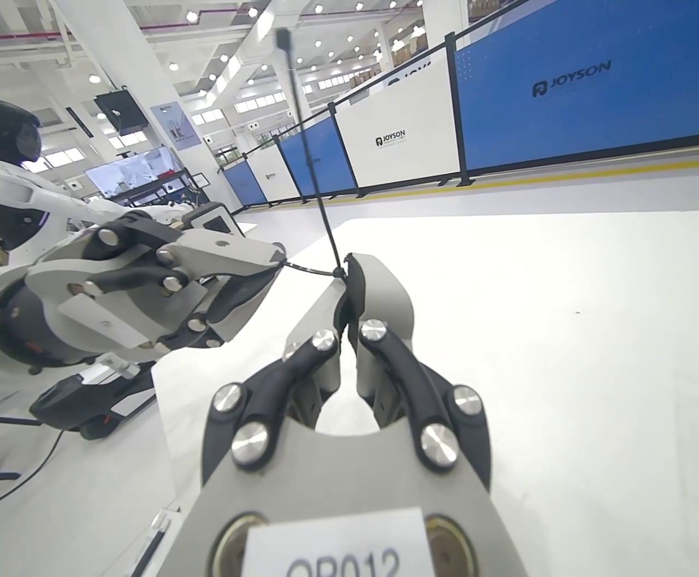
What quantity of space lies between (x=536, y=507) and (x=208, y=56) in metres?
7.416

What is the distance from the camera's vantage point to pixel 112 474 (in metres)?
1.090

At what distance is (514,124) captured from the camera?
6.271 ft

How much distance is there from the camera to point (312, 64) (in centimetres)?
526.3

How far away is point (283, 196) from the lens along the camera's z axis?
450.3cm

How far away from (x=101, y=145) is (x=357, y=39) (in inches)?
215.63

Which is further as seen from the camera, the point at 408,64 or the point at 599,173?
the point at 408,64

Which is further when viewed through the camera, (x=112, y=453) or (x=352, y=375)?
(x=112, y=453)

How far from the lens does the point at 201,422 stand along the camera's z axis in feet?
0.951

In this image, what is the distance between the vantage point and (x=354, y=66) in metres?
5.260

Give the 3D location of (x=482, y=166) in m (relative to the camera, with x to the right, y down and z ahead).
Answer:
(1.182, -0.994, 2.232)

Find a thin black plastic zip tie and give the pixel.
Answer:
(313,163)

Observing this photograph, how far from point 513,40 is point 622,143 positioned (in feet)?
3.259

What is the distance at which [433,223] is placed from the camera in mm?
522

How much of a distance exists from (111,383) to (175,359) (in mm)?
1254

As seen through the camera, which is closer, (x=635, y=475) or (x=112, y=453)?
(x=635, y=475)

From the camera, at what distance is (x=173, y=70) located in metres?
4.875

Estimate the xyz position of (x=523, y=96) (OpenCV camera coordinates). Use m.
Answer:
(1.236, -1.299, 1.778)
